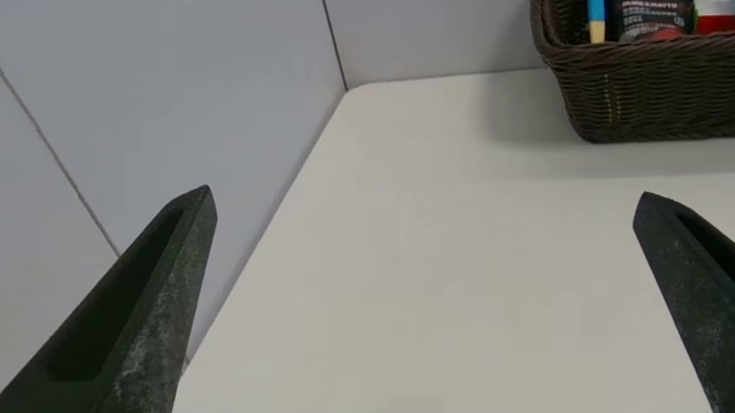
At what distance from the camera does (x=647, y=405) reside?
0.930ft

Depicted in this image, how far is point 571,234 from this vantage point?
1.293 ft

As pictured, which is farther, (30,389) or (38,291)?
(38,291)

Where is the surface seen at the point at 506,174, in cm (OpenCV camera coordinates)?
(11.5, -2.6, 46.6)

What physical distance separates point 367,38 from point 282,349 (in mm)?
398

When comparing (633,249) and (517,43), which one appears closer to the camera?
(633,249)

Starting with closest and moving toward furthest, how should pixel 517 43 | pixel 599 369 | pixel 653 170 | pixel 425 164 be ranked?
pixel 599 369
pixel 653 170
pixel 425 164
pixel 517 43

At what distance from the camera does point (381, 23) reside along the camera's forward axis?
62.7cm

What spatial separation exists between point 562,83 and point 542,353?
0.221 meters

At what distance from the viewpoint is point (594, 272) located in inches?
14.24

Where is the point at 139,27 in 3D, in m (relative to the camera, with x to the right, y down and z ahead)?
(-0.140, -0.110, 0.351)

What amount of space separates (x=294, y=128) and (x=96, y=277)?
276 millimetres

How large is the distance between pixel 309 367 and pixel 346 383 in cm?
3.0

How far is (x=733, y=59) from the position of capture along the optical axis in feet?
1.228

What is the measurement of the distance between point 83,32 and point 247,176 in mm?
180

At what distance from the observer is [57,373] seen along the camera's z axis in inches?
2.95

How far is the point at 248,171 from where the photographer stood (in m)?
0.469

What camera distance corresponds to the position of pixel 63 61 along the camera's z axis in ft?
0.972

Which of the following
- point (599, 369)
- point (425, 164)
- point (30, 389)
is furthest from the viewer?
point (425, 164)

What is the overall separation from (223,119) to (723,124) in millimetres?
385

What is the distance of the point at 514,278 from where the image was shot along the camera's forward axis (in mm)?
374

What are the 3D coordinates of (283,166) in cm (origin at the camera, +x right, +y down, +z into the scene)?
(-7.8, -3.7, 52.8)

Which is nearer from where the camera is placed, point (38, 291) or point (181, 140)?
point (38, 291)
